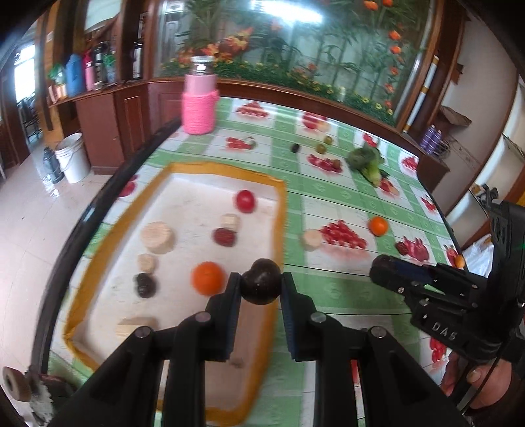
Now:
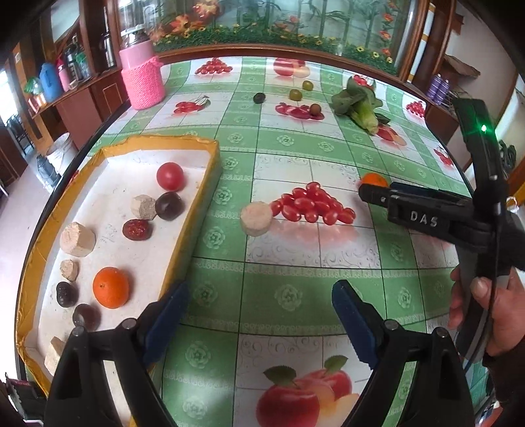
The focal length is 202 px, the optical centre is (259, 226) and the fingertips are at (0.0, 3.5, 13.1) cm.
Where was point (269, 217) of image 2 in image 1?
[319, 240]
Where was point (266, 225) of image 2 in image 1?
[318, 245]
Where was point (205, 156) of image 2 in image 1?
[273, 192]
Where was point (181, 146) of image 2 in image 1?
[252, 179]
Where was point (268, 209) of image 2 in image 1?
[318, 235]
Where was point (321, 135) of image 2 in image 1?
[342, 185]
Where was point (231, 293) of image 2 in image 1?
[299, 286]
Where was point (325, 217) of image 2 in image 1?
[349, 243]
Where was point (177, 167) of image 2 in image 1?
[253, 195]
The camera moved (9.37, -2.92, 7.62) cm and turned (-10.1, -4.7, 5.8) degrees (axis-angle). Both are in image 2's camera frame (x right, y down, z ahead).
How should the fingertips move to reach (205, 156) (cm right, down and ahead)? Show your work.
In image 1: (273, 192)
Lens distortion: small
Corrected for the turn = (273, 192) rotated by (10.1, 4.7, -5.8) degrees = (285, 151)
Parallax in x = 285 − 205 = 80 px
Pixels from centre = 285 − 259 = 26 px
Depth = (focal length × move right − pixels from centre × move ahead) / parallax = (202 × 9.37 − 26 × 7.62) / 80 = (1892.74 − 198.12) / 80 = 1694.62 / 80 = 21.2 cm
Right of the camera ≈ -6.0 cm
Down from the camera ≈ -7.8 cm
From the fingertips = (right, down, depth) − fingertips = (-6.0, -7.8, 21.2) − (0.0, 3.5, 13.1) = (-6.0, -11.3, 8.1) cm
Would the fingertips close on that exact spot? no
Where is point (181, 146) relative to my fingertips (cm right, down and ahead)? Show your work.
In image 1: (252, 179)
Lens distortion: too large to triangulate
Depth ≈ 19.5 cm
Right of the camera ≈ -8.4 cm
Down from the camera ≈ -8.6 cm
From the fingertips = (right, down, depth) − fingertips = (-8.4, -8.6, 19.5) − (0.0, 3.5, 13.1) = (-8.4, -12.1, 6.4) cm
Would the fingertips close on that exact spot? no
